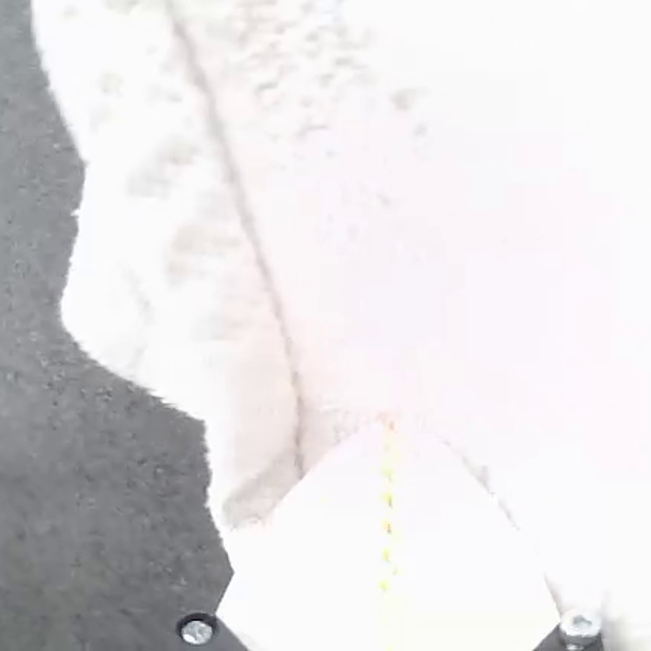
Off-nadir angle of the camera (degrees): 43 deg
